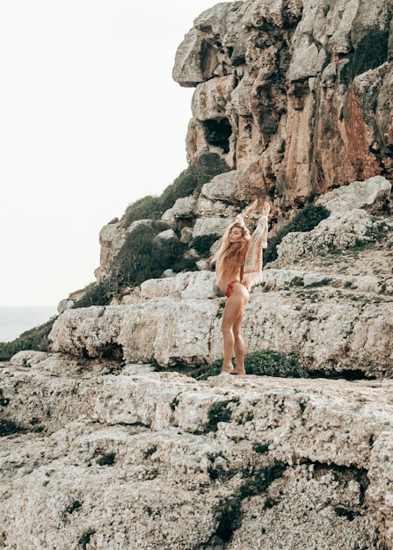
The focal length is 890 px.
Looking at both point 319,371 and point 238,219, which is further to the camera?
point 319,371

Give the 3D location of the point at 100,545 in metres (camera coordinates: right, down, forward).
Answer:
(-1.18, 3.35, 11.18)

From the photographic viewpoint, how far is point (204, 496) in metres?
11.3

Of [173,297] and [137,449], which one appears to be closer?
[137,449]

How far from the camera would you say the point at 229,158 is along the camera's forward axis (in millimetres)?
45133

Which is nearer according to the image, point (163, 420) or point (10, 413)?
point (163, 420)

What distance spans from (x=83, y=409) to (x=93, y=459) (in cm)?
256

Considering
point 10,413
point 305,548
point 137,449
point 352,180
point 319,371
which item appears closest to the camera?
point 305,548

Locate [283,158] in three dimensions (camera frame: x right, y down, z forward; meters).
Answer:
(3.76, -5.04, 37.95)

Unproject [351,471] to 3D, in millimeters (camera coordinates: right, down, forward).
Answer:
(1890, 2391, 10856)

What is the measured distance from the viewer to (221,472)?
11.6m

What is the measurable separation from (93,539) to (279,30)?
30944 mm

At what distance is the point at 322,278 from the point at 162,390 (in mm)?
7804

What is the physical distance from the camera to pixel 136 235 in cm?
4103

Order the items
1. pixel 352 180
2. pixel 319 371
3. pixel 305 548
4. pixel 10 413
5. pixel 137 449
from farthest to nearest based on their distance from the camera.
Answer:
pixel 352 180
pixel 10 413
pixel 319 371
pixel 137 449
pixel 305 548

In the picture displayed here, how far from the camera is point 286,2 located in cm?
3803

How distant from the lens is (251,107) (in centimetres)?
4056

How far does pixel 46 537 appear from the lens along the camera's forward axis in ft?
39.6

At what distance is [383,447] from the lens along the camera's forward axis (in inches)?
392

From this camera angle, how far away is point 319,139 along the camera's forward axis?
3384cm

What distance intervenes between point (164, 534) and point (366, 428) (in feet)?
9.09

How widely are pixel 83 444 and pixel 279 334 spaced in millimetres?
5304

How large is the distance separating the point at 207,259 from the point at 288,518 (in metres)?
26.0
